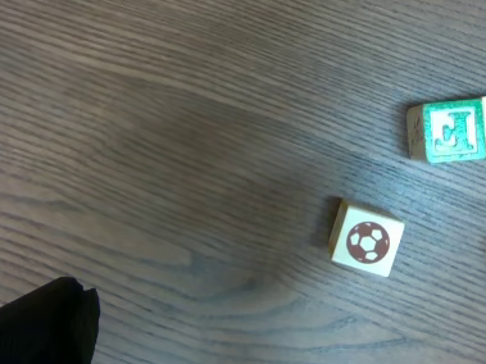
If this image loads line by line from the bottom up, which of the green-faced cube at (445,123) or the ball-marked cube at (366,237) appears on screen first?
the ball-marked cube
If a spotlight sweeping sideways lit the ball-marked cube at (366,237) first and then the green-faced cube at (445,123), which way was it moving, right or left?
right
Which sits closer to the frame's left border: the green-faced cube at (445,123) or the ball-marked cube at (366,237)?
the ball-marked cube
